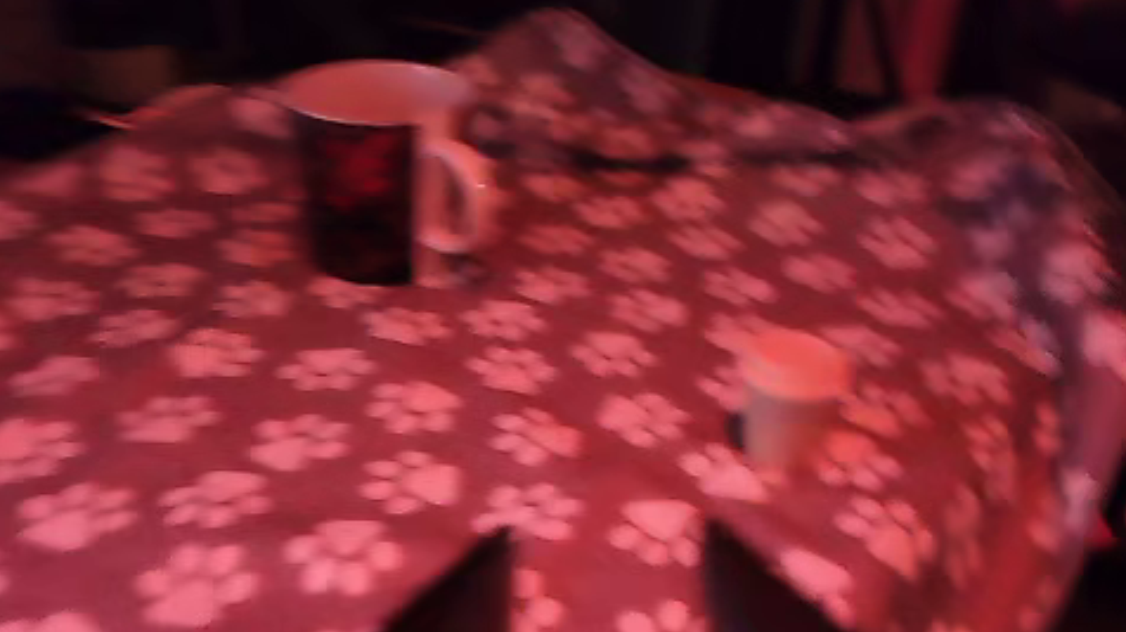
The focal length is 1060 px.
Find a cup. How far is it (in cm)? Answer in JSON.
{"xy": [798, 375], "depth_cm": 34.7}
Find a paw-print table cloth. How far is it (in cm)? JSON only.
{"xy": [136, 465], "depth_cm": 35.8}
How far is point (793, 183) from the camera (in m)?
0.547
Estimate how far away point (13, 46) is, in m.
0.662
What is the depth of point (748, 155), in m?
0.555
